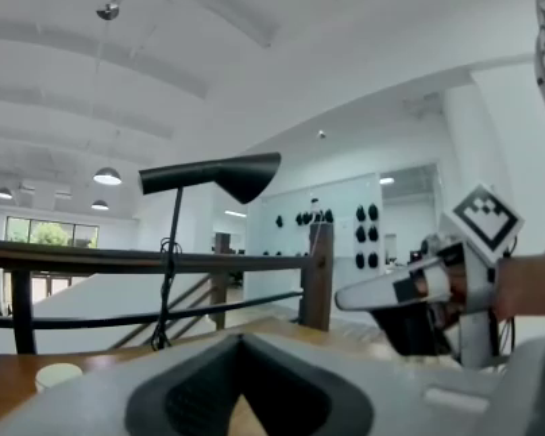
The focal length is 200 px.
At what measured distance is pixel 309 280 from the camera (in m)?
1.461

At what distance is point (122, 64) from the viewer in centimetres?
215.1

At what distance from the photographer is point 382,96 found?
1594 mm

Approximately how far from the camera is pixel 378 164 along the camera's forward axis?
341.0cm

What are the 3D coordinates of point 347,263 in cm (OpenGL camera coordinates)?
(131.3, -77.4, -348.4)

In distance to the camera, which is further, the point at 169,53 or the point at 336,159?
the point at 336,159

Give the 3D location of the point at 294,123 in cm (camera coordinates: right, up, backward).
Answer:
(24.4, 95.3, -201.4)

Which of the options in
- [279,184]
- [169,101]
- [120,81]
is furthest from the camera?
[279,184]

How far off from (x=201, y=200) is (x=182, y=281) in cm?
178.3

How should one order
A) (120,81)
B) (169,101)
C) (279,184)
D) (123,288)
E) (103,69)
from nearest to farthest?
(123,288)
(103,69)
(120,81)
(169,101)
(279,184)

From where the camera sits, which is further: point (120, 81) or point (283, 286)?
point (283, 286)

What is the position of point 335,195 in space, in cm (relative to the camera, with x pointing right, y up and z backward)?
(115.4, 42.4, -378.2)

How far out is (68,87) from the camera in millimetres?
2074

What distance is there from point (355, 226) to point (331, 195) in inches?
29.00

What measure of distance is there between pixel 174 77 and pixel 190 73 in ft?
0.938

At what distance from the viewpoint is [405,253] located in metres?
5.211

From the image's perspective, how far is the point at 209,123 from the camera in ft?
10.250

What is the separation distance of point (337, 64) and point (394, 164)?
7.046ft

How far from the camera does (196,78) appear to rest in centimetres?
290.7

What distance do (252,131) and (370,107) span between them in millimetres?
1296

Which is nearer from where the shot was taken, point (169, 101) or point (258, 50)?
point (258, 50)

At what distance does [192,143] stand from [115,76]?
1788 millimetres

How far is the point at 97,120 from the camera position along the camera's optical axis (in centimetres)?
296.0
